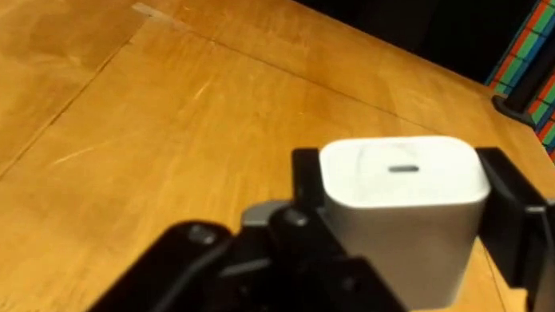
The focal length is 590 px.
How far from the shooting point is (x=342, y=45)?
0.69 m

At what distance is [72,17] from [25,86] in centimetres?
12.3

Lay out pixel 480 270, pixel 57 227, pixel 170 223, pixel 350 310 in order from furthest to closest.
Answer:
pixel 480 270 → pixel 170 223 → pixel 57 227 → pixel 350 310

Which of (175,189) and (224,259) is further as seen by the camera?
(175,189)

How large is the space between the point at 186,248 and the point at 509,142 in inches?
23.60

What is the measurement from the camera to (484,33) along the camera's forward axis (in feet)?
2.50

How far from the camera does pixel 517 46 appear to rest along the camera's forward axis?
845 millimetres

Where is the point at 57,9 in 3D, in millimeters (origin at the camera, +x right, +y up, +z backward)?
(-176, 118, -481)

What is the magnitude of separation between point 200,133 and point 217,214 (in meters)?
0.08

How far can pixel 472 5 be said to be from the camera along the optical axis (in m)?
0.74

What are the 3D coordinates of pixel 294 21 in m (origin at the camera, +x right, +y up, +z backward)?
(0.020, 0.158, -0.689)

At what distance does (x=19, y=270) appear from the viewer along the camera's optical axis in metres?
0.26

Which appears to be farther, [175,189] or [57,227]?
[175,189]

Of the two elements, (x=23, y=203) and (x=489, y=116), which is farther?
(x=489, y=116)

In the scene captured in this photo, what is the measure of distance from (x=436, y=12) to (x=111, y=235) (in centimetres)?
58.3

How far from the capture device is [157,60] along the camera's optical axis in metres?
0.47

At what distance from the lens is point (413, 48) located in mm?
778

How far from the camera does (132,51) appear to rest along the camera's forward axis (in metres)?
0.47

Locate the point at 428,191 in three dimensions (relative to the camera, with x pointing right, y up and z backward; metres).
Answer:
(0.038, -0.009, -0.144)

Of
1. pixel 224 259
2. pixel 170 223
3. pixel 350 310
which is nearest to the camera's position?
pixel 350 310

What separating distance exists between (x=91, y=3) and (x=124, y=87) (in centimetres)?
13.4

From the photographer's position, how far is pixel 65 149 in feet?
1.12
